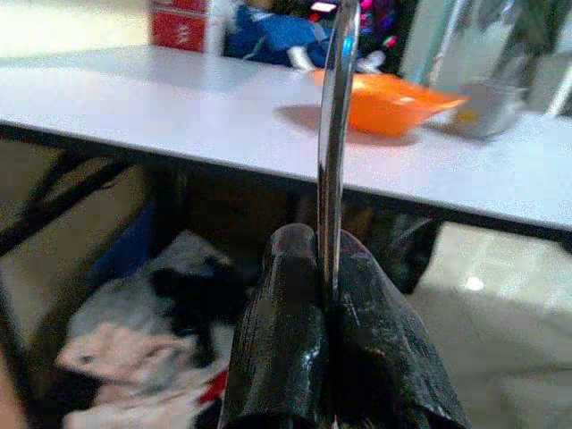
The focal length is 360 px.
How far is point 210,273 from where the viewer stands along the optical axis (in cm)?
86.4

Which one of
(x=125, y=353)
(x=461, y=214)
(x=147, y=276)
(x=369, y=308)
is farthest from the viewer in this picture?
(x=147, y=276)

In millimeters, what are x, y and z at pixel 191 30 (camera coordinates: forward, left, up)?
(929, 240, 462)

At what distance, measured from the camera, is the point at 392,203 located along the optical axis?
1.062 feet

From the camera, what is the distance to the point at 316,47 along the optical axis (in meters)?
0.995

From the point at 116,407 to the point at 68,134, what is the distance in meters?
0.462

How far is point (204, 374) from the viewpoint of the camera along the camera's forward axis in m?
0.630

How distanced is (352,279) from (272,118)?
0.438 metres

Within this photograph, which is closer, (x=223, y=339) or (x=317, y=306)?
(x=317, y=306)

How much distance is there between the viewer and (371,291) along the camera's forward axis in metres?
0.065

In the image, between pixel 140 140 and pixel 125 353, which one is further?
pixel 125 353

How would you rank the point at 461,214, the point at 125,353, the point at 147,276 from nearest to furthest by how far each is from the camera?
the point at 461,214 → the point at 125,353 → the point at 147,276

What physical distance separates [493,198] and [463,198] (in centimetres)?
3.7

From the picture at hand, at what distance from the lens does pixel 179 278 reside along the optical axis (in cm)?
83.9

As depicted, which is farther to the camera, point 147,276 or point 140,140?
point 147,276

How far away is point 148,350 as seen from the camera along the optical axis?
63.8cm

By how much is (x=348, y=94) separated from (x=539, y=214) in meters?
0.354

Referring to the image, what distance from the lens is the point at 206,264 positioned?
0.889 meters

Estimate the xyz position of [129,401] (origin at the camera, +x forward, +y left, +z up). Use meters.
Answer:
(0.589, 0.254, -0.310)

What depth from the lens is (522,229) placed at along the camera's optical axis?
0.318 metres

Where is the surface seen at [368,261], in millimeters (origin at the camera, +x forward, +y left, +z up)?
(73, -17, -10)

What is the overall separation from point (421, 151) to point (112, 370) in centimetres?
59.7

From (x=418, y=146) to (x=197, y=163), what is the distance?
29.4 cm
